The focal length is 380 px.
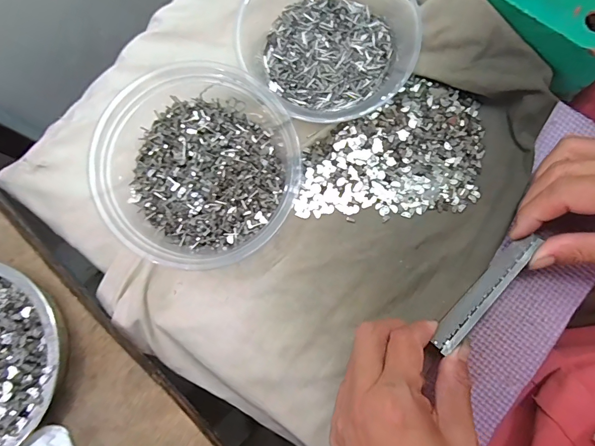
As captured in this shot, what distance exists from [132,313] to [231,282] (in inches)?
2.87

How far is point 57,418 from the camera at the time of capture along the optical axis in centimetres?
24.2

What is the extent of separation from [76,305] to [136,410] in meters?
0.079

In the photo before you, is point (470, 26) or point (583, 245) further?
point (470, 26)

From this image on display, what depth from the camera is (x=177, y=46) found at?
1.043 ft

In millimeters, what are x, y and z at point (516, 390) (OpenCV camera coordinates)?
(149, 114, 258)

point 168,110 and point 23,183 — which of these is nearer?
point 168,110

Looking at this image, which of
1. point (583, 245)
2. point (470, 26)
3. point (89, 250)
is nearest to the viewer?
point (583, 245)

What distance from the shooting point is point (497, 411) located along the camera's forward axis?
10.01 inches

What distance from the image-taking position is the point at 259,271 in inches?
10.93

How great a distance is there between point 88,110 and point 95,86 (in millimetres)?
22

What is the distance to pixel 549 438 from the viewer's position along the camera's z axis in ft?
0.839

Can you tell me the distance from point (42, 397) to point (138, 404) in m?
0.053

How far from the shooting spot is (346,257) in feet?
0.900

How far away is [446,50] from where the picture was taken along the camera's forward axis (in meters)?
0.277

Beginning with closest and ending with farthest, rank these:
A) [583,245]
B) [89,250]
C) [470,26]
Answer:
[583,245] < [470,26] < [89,250]

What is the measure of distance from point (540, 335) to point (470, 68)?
193 mm

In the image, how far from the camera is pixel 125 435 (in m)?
0.241

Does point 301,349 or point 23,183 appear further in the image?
point 23,183

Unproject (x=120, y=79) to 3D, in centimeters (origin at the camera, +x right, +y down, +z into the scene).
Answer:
(-14.3, -11.6, 31.3)

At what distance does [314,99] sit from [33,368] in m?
0.248

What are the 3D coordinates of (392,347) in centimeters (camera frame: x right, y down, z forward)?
(5.4, 7.0, 21.4)

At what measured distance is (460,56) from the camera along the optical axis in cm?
27.6
